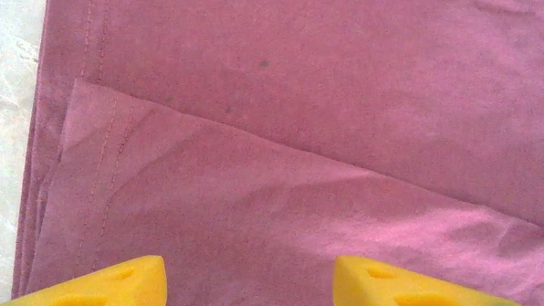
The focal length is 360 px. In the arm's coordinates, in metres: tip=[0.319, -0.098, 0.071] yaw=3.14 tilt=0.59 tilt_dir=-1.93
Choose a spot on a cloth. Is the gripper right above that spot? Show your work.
Cloth: at (248, 217)
Spot straight below the gripper: (219, 239)
Error right in the image ≈ 0.011 m
Error up in the image ≈ 0.008 m
Image right, in the arm's axes = (cos(yaw), sin(yaw)) = (cos(3.14), sin(3.14)) = (-1.000, 0.002)
Image up, in the arm's axes = (-sin(yaw), cos(yaw)) = (-0.002, -1.000)
Move = error right × image right + error up × image up = 0.011 × (-1.000, 0.002) + 0.008 × (-0.002, -1.000) = (-0.011, -0.008) m
Target = tip + move = (0.319, -0.098) + (-0.011, -0.008) = (0.308, -0.106) m
Length of the move = √((-0.011)² + (-0.008)²) = 0.014 m
Lined up (within 0.02 m)? 0.014 < 0.02, so yes
